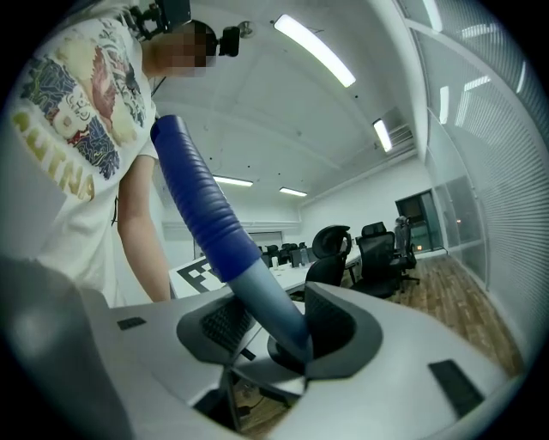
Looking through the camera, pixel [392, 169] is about 312.1cm away.
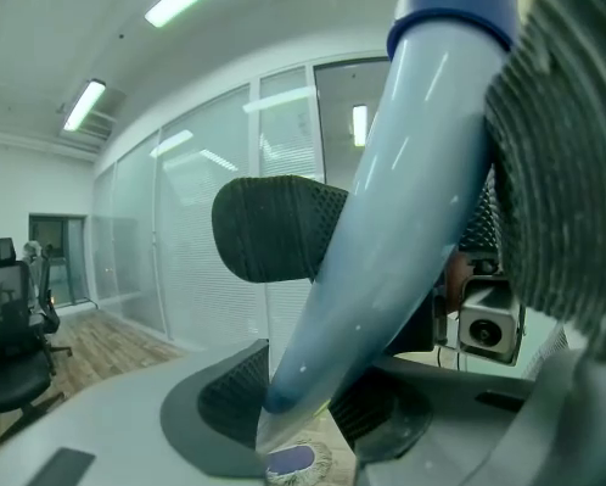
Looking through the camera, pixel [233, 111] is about 132.1cm away.
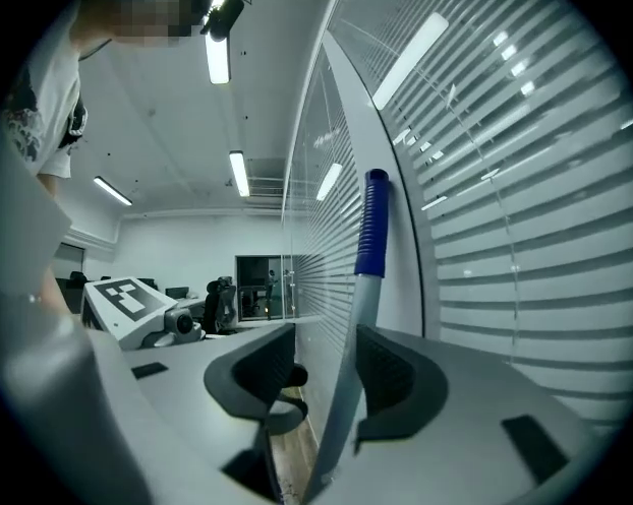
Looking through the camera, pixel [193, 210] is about 325.5cm away.
